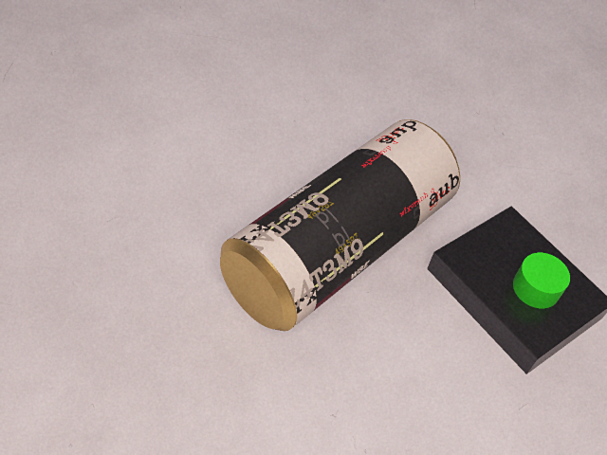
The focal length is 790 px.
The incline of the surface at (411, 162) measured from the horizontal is 17 deg.
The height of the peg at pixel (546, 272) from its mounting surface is 1.5 cm.
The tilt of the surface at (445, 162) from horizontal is 41 deg.
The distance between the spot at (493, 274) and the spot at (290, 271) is 11.7 cm.
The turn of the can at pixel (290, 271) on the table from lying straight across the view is 45 deg.
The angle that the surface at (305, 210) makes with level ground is 11 deg.
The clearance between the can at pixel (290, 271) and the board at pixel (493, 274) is 1.6 cm.
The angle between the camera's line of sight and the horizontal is 52 deg.
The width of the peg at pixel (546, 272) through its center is 2.5 cm.
